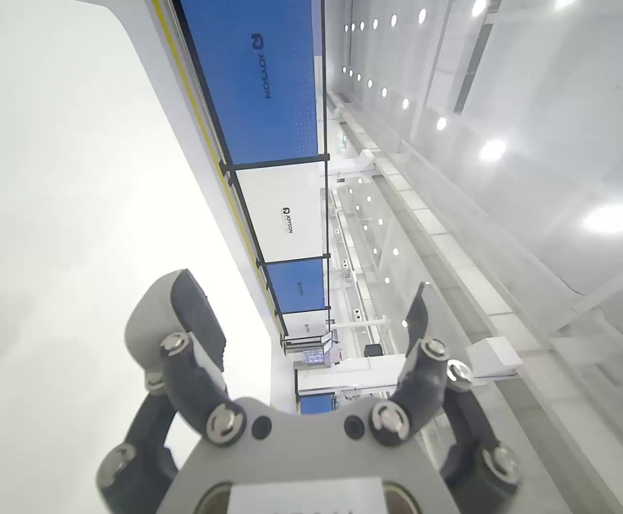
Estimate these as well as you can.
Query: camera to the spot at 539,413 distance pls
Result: 271 cm.
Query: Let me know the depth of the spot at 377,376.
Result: 442 cm.
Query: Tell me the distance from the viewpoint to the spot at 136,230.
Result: 28 cm.
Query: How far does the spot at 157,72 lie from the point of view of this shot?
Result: 133 cm.
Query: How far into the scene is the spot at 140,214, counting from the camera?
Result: 29 cm.
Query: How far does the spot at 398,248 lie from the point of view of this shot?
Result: 538 cm.
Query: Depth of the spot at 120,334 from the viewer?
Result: 24 cm.
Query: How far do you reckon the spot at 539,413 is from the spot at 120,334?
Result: 443 cm.
